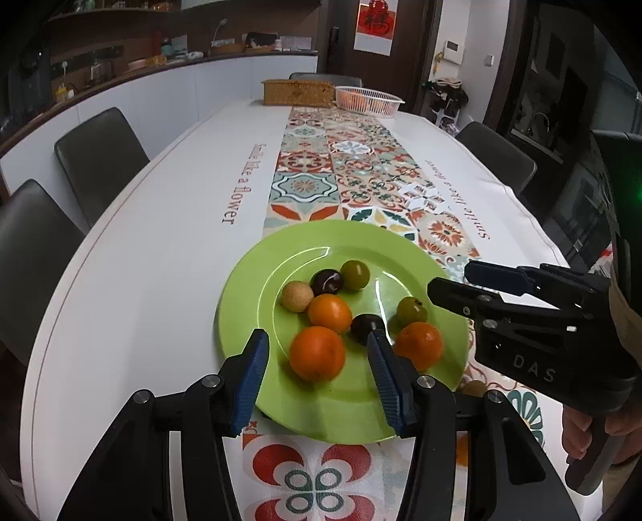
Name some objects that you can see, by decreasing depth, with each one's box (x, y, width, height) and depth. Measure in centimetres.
1. dark gray chair: [289, 73, 74, 14]; 89.9 cm
2. brown woven basket: [263, 80, 71, 28]; 70.2 cm
3. white plastic basket: [335, 86, 70, 31]; 68.2 cm
4. dark gray chair: [456, 121, 81, 74]; 48.6 cm
5. green grape: [341, 260, 29, 31]; 21.6 cm
6. dark purple grape: [310, 269, 33, 28]; 20.6 cm
7. green grape: [396, 296, 32, 31]; 19.5 cm
8. dark purple grape: [350, 314, 35, 32]; 18.4 cm
9. orange fruit: [307, 294, 45, 40]; 18.3 cm
10. orange fruit: [393, 322, 50, 50]; 16.1 cm
11. orange fruit: [289, 326, 56, 56]; 15.3 cm
12. green plate: [218, 220, 250, 224]; 15.2 cm

